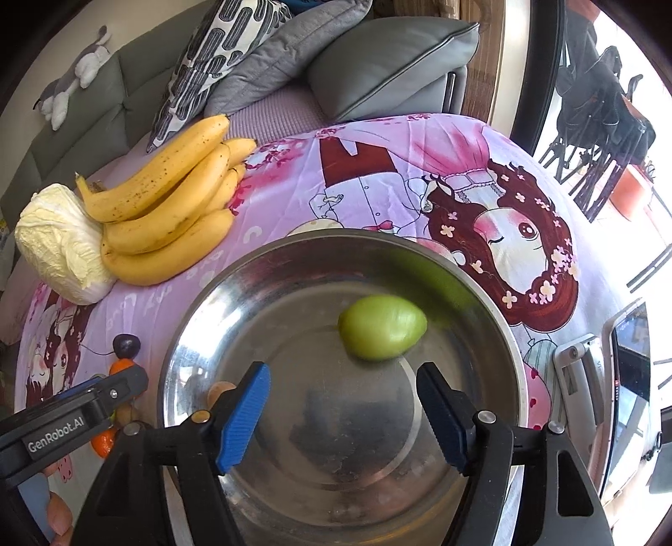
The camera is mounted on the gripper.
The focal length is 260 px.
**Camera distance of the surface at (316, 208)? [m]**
0.240 m.

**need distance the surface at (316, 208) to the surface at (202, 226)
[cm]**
11.7 cm.

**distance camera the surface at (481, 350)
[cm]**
14.6 cm.

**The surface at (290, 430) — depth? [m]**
0.154 m.

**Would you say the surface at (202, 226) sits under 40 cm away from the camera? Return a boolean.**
True

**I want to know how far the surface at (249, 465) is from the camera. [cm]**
14.3 cm.

